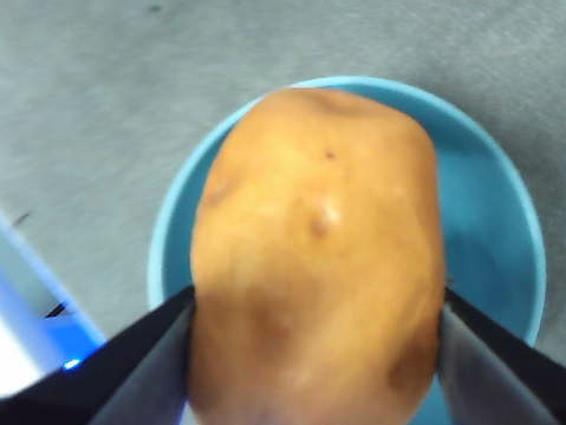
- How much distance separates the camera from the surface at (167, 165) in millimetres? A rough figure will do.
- Approx. 234mm.
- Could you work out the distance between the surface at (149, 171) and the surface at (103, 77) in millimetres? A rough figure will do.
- Approx. 47mm.
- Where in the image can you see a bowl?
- (502, 233)
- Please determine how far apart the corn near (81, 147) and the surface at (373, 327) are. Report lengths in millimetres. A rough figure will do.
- No corn in view, so I can't say.
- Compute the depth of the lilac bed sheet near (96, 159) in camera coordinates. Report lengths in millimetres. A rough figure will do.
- I don't see a lilac bed sheet.
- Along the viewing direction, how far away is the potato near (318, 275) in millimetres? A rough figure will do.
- Approx. 97mm.
